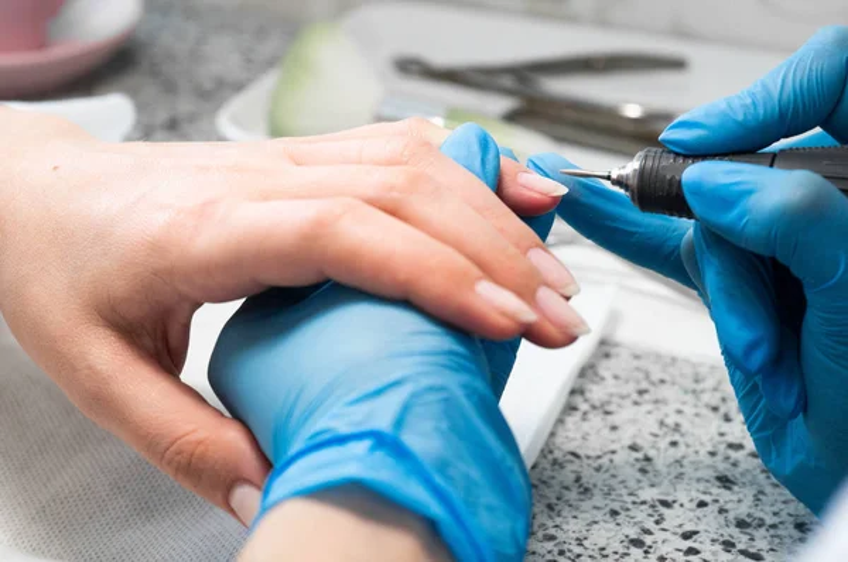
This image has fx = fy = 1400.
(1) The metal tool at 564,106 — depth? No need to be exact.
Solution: 23 in.
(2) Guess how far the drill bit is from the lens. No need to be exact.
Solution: 15 in.
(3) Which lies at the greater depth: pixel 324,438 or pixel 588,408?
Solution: Pixel 588,408.
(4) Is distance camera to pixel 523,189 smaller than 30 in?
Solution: Yes.
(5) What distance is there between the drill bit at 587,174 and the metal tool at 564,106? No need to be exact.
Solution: 8 in.
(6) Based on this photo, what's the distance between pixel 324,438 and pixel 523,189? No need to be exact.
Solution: 4 in.
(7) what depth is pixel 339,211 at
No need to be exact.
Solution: 13 in.
